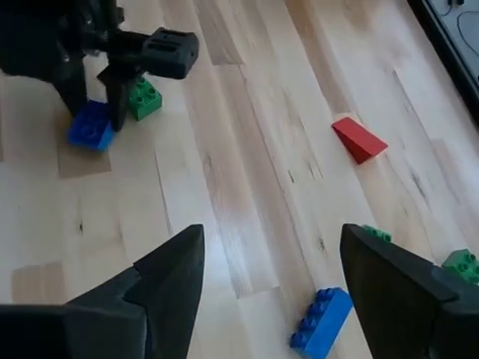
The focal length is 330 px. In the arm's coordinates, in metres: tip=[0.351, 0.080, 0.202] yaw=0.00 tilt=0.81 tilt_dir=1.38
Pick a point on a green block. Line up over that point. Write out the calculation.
Green block: pixel (146, 96)
Going straight down, the gripper lands at: (202, 300)
Error right in the picture ≈ -0.071 m
Error up in the picture ≈ 0.192 m
Picture right, in the arm's axes = (cos(yaw), sin(yaw)) = (cos(0.00), sin(0.00)) = (1.000, 0.000)
Picture up, in the arm's axes = (-sin(yaw), cos(yaw)) = (0.000, 1.000)
Move = error right · picture right + error up · picture up = -0.071 · (1.000, 0.000) + 0.192 · (0.000, 1.000) = (-0.071, 0.192) m
New position = tip + move = (0.351, 0.080) + (-0.071, 0.192) = (0.280, 0.272) m
Length of the move = √((-0.071)² + 0.192²) = 0.205 m
Lined up before moving (within 0.02 m)? 0.205 ≥ 0.02, so no
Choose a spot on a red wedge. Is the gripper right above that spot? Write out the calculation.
Red wedge: pixel (358, 139)
Going straight down, the gripper lands at: (202, 300)
Error right in the picture ≈ 0.172 m
Error up in the picture ≈ 0.182 m
Picture right, in the arm's axes = (cos(yaw), sin(yaw)) = (cos(0.00), sin(0.00)) = (1.000, 0.000)
Picture up, in the arm's axes = (-sin(yaw), cos(yaw)) = (0.000, 1.000)
Move = error right · picture right + error up · picture up = 0.172 · (1.000, 0.000) + 0.182 · (0.000, 1.000) = (0.172, 0.182) m
New position = tip + move = (0.351, 0.080) + (0.172, 0.182) = (0.523, 0.262) m
Length of the move = √(0.172² + 0.182²) = 0.250 m
Lined up (within 0.02 m)? 0.250 ≥ 0.02, so no
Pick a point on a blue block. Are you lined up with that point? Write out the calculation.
Blue block: pixel (91, 128)
Going straight down, the gripper lands at: (202, 300)
Error right in the picture ≈ -0.115 m
Error up in the picture ≈ 0.145 m
Picture right, in the arm's axes = (cos(yaw), sin(yaw)) = (cos(0.00), sin(0.00)) = (1.000, 0.000)
Picture up, in the arm's axes = (-sin(yaw), cos(yaw)) = (0.000, 1.000)
Move = error right · picture right + error up · picture up = -0.115 · (1.000, 0.000) + 0.145 · (0.000, 1.000) = (-0.115, 0.145) m
New position = tip + move = (0.351, 0.080) + (-0.115, 0.145) = (0.236, 0.225) m
Length of the move = √((-0.115)² + 0.145²) = 0.185 m
Lined up (within 0.02 m)? 0.185 ≥ 0.02, so no
